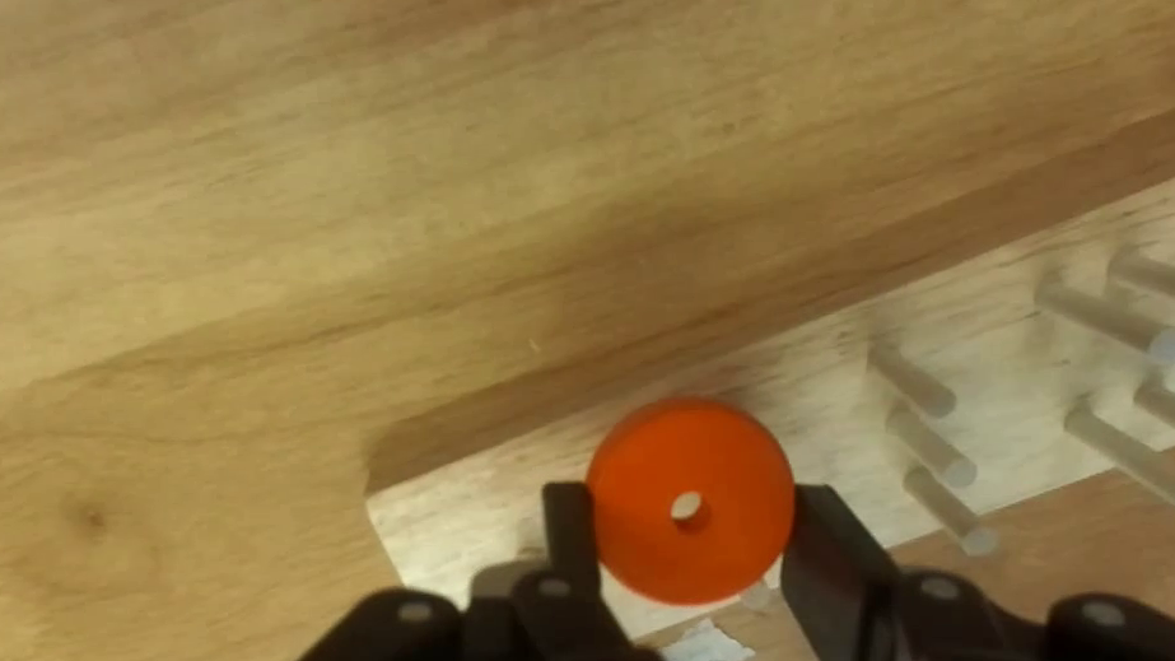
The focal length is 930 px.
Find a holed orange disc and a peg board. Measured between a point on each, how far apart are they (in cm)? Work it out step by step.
Holed orange disc: at (686, 469), depth ≈ 16.2 cm
Peg board: at (1008, 354), depth ≈ 18.4 cm
Gap across the image ≈ 7.1 cm
Depth gap = 18.4 - 16.2 = 2.2 cm
Straight-line distance = sqrt(gap across the image^2 + depth gap^2) = sqrt(7.1^2 + 2.2^2) = 7.4 cm
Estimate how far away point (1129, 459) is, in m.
0.17
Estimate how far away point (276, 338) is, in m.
0.19
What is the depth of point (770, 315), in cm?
18.9
